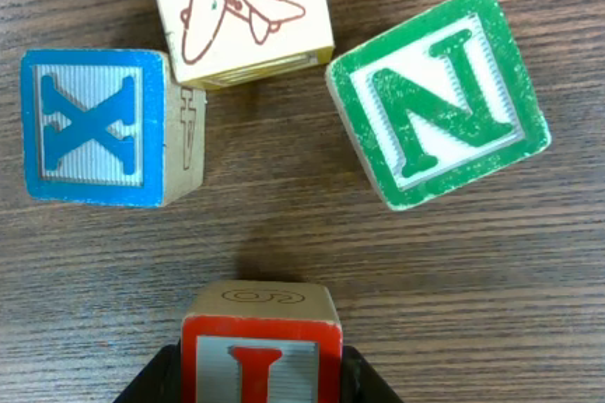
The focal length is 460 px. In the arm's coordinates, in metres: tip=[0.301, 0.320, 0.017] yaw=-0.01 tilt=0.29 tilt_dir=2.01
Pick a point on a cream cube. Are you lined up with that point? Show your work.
Cream cube: pixel (235, 16)
Spot straight below the gripper: (259, 368)
Error right in the image ≈ -0.005 m
Error up in the image ≈ 0.069 m
Image right, in the arm's axes = (cos(yaw), sin(yaw)) = (cos(-0.01), sin(-0.01)) = (1.000, -0.010)
Image up, in the arm's axes = (-sin(yaw), cos(yaw)) = (0.010, 1.000)
Move = error right · image right + error up · image up = -0.005 · (1.000, -0.010) + 0.069 · (0.010, 1.000) = (-0.004, 0.069) m
New position = tip + move = (0.301, 0.320) + (-0.004, 0.069) = (0.297, 0.389) m
Length of the move = √((-0.004)² + 0.069²) = 0.069 m
Lined up (within 0.02 m)? 0.069 ≥ 0.02, so no
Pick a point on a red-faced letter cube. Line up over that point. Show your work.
Red-faced letter cube: pixel (259, 392)
Spot straight below the gripper: (259, 368)
Error right in the image ≈ 0.001 m
Error up in the image ≈ 0.002 m
Image right, in the arm's axes = (cos(yaw), sin(yaw)) = (cos(-0.01), sin(-0.01)) = (1.000, -0.010)
Image up, in the arm's axes = (-sin(yaw), cos(yaw)) = (0.010, 1.000)
Move = error right · image right + error up · image up = 0.001 · (1.000, -0.010) + 0.002 · (0.010, 1.000) = (0.001, 0.002) m
New position = tip + move = (0.301, 0.320) + (0.001, 0.002) = (0.302, 0.322) m
Length of the move = √(0.001² + 0.002²) = 0.002 m
Lined up before the move (within 0.02 m)? 0.002 < 0.02, so yes
